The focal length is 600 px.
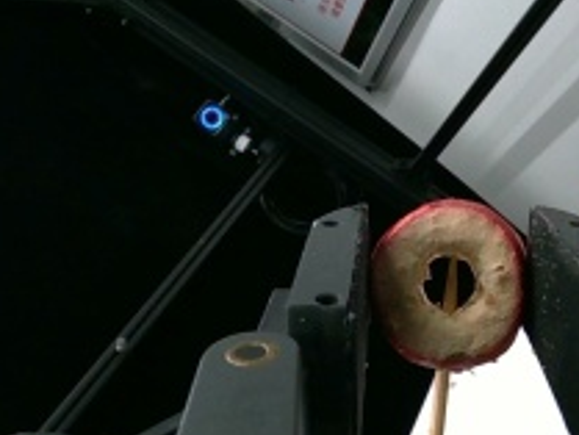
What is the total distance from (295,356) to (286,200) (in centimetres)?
150.2

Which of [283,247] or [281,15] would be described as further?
[281,15]

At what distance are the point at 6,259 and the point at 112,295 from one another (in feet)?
0.681

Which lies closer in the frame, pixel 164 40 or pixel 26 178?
pixel 26 178

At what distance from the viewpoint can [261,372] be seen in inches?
2.69

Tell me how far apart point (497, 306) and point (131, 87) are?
1583 millimetres

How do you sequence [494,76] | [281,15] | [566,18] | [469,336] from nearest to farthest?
[469,336], [494,76], [566,18], [281,15]

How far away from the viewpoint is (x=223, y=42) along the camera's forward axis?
1612 millimetres

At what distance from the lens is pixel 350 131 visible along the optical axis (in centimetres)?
155.8

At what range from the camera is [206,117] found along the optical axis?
63.31 inches

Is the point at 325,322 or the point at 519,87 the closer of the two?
the point at 325,322

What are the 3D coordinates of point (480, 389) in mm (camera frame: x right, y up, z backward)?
(157, -142, -474)

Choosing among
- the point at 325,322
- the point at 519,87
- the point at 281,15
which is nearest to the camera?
the point at 325,322

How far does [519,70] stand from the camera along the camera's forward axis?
1485mm

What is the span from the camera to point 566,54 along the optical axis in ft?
4.552

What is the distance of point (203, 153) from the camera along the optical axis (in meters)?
1.557

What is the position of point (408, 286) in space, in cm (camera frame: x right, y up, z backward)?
(2.1, -1.2, -10.5)

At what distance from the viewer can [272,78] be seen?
5.123 feet

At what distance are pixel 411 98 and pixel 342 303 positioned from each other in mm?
1687

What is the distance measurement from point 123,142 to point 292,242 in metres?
0.458

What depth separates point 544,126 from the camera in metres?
1.533

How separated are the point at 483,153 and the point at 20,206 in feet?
3.837

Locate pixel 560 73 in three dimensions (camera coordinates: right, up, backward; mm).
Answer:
(680, 365, -1423)
